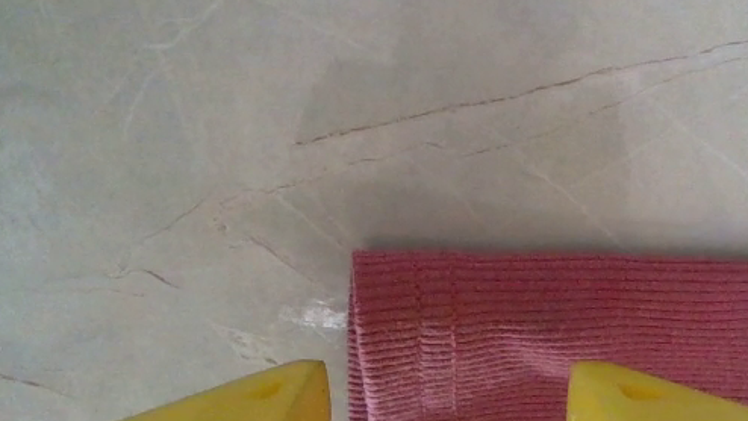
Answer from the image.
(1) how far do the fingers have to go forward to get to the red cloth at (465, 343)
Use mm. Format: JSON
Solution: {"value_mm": 11}
